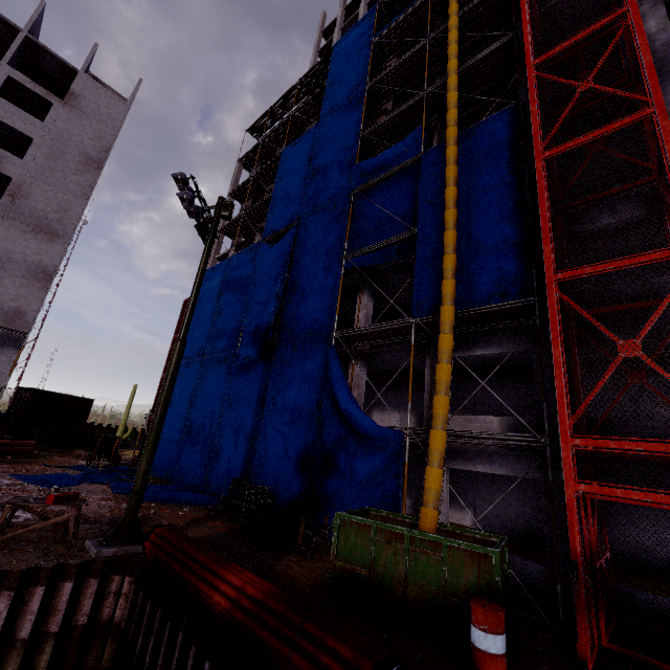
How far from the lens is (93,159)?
98.6 feet

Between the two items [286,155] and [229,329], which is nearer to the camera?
[229,329]

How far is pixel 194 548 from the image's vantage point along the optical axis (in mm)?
7418

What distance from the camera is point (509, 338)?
1170cm

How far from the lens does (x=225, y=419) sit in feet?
61.3

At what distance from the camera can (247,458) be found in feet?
53.3

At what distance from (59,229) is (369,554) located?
1324 inches

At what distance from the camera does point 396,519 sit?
914cm

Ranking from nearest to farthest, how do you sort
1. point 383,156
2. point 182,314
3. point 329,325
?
point 329,325 → point 383,156 → point 182,314

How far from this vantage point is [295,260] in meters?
19.1

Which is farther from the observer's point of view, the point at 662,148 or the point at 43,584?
the point at 662,148

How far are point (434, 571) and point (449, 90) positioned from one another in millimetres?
17185

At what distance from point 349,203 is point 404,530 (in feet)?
49.2

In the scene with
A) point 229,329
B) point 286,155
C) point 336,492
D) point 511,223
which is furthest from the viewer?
point 286,155

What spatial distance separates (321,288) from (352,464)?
8.50m

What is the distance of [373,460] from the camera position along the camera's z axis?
11352 millimetres

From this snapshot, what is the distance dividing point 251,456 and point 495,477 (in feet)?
35.9

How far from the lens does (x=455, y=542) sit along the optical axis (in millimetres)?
6801

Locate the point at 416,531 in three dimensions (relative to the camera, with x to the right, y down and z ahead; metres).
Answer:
(1.75, 4.24, 7.23)

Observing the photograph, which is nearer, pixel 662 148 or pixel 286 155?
pixel 662 148

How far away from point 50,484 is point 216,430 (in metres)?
7.39

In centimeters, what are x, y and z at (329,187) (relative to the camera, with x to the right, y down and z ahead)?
(-33, -844, 1922)

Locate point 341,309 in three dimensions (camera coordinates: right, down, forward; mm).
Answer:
(429, -1619, 21141)
